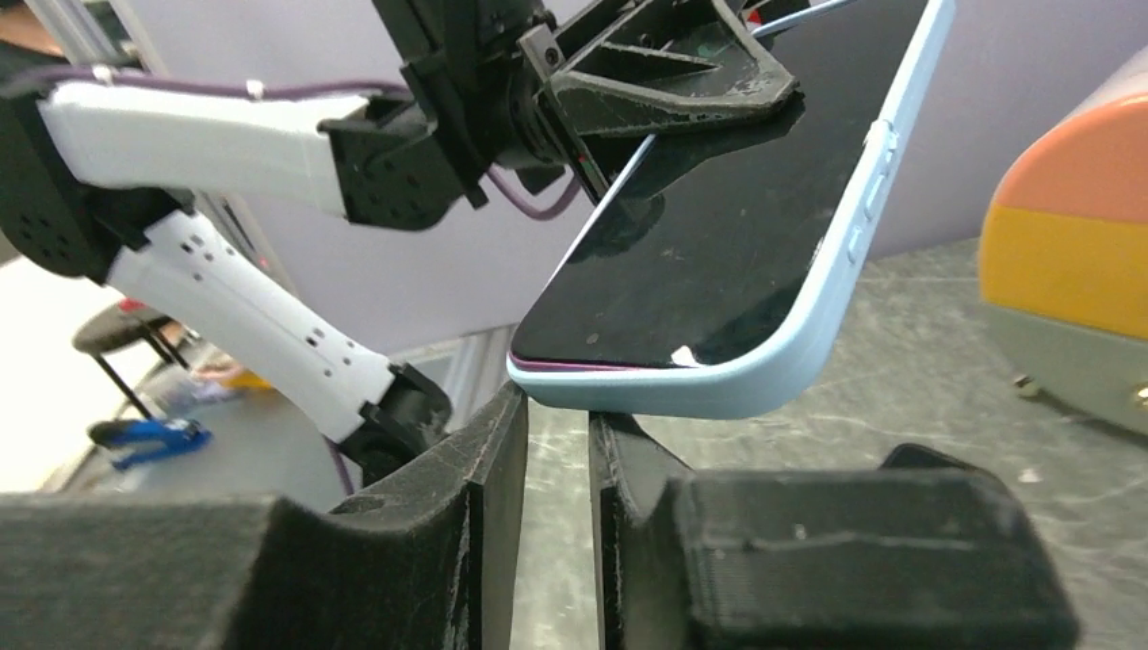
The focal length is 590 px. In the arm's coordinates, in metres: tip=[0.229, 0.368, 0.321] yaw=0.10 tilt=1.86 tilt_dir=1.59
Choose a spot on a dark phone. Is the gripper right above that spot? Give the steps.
Dark phone: at (682, 271)
Where the gripper would land: (562, 396)
Error right in the image ≈ 0.035 m
Error up in the image ≈ -0.008 m (measured in the arm's xy plane; from this camera angle, the point appears above the landing spot)
Image right, in the arm's axes = (cos(yaw), sin(yaw)) = (cos(0.10), sin(0.10)) = (0.995, 0.100)
Image up, in the arm's axes = (-sin(yaw), cos(yaw)) = (-0.100, 0.995)
Move = error right × image right + error up × image up = 0.035 × (0.995, 0.100) + (-0.008) × (-0.100, 0.995) = (0.036, -0.004) m
New position = tip + move = (0.229, 0.368) + (0.036, -0.004) = (0.265, 0.364) m
Length of the move = √(0.036² + (-0.004)²) = 0.036 m
Lined up (within 0.02 m)? 0.036 ≥ 0.02, so no
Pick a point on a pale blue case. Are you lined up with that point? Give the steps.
Pale blue case: at (739, 389)
Where the gripper would land: (562, 396)
Error right in the image ≈ 0.039 m
Error up in the image ≈ -0.040 m
Image right, in the arm's axes = (cos(yaw), sin(yaw)) = (cos(0.10), sin(0.10)) = (0.995, 0.100)
Image up, in the arm's axes = (-sin(yaw), cos(yaw)) = (-0.100, 0.995)
Move = error right × image right + error up × image up = 0.039 × (0.995, 0.100) + (-0.040) × (-0.100, 0.995) = (0.043, -0.036) m
New position = tip + move = (0.229, 0.368) + (0.043, -0.036) = (0.272, 0.332) m
Length of the move = √(0.043² + (-0.036)²) = 0.056 m
Lined up (within 0.02 m)? 0.056 ≥ 0.02, so no
